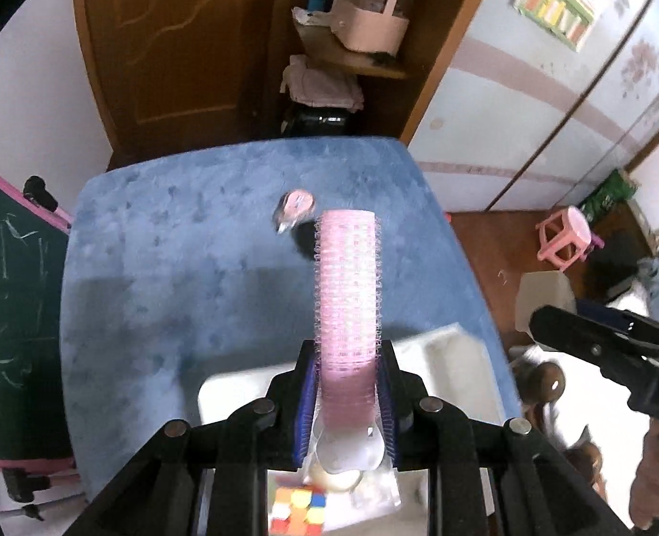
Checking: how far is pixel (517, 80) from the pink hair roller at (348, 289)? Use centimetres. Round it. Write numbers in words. one hundred centimetres
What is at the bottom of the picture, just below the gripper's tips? It is a colorful puzzle cube with orange, yellow, blue, red and white squares.
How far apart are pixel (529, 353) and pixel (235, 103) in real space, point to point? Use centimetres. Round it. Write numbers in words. one hundred forty-eight centimetres
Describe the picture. A black gripper holds a pink hair roller above a table with a blue cover, with a white tray, a puzzle cube and wooden furniture around it.
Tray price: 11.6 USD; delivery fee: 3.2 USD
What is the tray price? The tray price is 11.6 USD.
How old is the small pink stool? I can't tell the stool's age from the photo.
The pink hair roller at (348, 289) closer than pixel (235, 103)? yes
